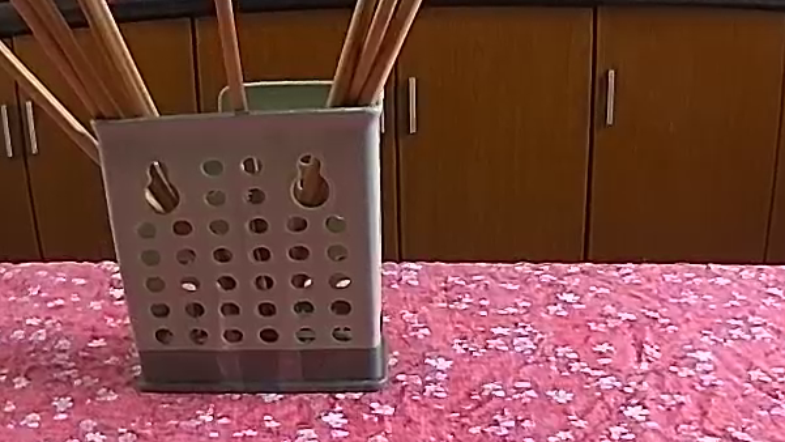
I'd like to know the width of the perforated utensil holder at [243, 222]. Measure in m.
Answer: 0.128 metres
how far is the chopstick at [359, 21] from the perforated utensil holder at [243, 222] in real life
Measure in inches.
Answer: 4.2 inches
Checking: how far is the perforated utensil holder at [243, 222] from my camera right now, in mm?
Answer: 365 millimetres
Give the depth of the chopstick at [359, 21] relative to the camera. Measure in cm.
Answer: 32.8 centimetres
